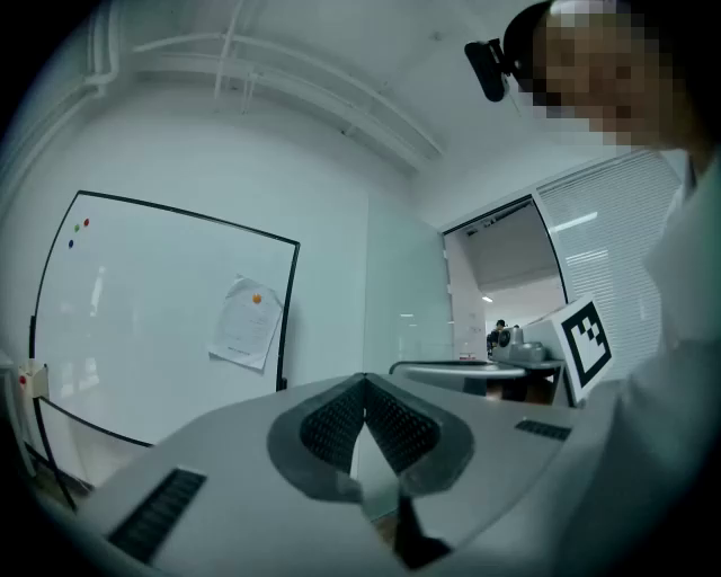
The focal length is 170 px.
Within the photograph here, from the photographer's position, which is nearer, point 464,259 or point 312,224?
point 312,224

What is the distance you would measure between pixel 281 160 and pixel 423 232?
51.16 inches

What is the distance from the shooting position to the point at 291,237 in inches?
39.86

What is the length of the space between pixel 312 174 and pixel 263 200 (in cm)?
50.4

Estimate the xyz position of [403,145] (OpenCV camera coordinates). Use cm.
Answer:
(48.1, -162.4, 156.8)

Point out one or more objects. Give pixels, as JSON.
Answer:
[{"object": "whiteboard", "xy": [145, 317]}]

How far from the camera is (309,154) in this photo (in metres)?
1.219

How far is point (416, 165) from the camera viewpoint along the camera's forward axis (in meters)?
1.794

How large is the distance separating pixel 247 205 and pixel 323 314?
33.12 inches

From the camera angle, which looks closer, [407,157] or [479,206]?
[479,206]

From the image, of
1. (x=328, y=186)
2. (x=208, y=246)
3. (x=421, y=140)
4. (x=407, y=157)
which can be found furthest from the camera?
(x=407, y=157)

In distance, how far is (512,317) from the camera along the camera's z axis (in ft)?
8.748

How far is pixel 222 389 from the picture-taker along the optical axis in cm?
43.6

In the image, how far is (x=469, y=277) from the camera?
2.536 meters

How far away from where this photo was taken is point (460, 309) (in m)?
2.112

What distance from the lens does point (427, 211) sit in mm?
1713

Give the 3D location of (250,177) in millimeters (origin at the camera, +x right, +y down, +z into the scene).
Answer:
(-745, -750, 905)

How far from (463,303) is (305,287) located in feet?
7.117
